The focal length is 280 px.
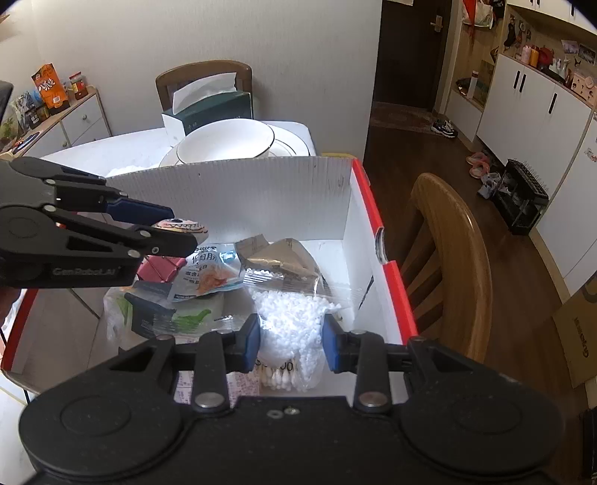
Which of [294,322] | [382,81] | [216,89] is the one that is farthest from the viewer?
[382,81]

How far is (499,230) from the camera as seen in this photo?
4.543 ft

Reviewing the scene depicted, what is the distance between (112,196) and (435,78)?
3.09m

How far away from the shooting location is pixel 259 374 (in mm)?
185

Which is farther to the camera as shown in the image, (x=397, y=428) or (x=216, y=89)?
(x=216, y=89)

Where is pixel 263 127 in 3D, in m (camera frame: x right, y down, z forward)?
(-0.036, -0.156, 0.314)

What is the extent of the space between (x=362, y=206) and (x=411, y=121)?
2586 millimetres

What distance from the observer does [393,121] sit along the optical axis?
2.19m

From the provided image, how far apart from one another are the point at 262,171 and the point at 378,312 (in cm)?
15.6

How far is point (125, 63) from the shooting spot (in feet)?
2.79

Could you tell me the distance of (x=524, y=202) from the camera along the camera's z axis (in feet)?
4.22

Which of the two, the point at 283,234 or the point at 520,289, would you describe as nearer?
the point at 283,234

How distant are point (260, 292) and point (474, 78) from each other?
2724mm

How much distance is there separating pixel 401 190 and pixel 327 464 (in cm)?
174.3

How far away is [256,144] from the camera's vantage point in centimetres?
30.9

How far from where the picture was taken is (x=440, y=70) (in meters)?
2.06

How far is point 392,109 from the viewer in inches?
93.56

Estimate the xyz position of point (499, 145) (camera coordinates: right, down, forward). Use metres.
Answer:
(1.554, -0.825, 1.549)

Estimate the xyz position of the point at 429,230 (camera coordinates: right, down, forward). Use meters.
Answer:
(0.209, -0.038, 0.389)

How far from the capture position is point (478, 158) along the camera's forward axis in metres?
1.79

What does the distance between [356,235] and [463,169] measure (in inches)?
82.82

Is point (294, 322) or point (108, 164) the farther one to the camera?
point (108, 164)

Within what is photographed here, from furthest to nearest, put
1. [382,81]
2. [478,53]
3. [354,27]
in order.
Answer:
[382,81] > [478,53] > [354,27]
